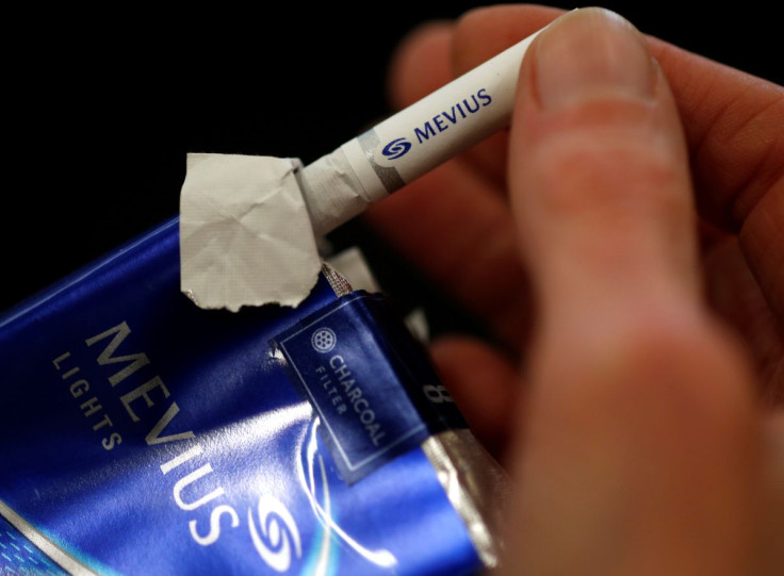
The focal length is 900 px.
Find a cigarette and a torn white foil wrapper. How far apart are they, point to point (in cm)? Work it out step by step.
Cigarette: at (412, 141), depth ≈ 11.0 cm
Torn white foil wrapper: at (245, 232), depth ≈ 10.5 cm
Offset across the image ≈ 2.3 cm
Depth offset = 11.0 - 10.5 = 0.5 cm
Total distance = √(offset across the image² + depth offset²) = √(2.3² + 0.5²) = 2.4 cm
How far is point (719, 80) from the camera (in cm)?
11.9
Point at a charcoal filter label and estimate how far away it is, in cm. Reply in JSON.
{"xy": [365, 381], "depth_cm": 9.9}
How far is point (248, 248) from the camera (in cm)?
10.5
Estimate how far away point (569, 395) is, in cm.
8.4
